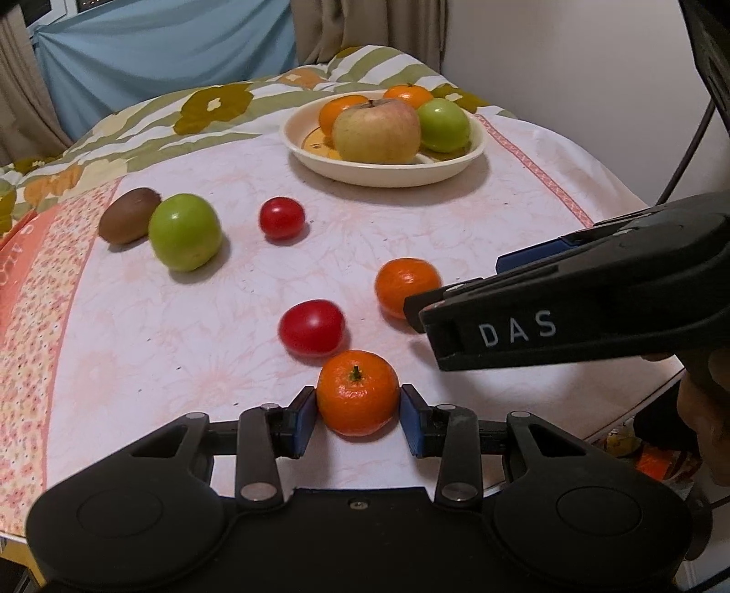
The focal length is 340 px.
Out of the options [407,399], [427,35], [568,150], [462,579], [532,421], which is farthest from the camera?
[427,35]

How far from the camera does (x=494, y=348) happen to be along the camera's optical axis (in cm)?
8.7

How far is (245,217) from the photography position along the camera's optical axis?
0.26 meters

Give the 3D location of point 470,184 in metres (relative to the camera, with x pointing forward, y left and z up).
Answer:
(0.279, -0.100, 0.119)

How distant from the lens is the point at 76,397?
0.17 metres

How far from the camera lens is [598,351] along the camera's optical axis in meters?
0.06

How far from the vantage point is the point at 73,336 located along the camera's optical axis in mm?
192

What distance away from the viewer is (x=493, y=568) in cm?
4.0

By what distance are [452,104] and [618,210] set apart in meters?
0.19

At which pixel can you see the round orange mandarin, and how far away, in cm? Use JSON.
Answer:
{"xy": [357, 392], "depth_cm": 13.4}

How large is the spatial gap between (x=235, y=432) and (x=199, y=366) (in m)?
0.10

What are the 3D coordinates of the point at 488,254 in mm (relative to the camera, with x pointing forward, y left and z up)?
(227, -92, 44)

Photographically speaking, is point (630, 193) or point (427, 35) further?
point (427, 35)

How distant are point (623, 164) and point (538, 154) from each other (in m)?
0.61

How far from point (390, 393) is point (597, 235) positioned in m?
0.13

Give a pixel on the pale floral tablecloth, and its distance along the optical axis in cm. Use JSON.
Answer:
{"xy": [183, 347], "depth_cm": 18.7}

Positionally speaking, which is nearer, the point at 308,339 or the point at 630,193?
the point at 308,339

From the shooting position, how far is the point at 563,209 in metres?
0.26

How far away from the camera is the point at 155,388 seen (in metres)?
0.17
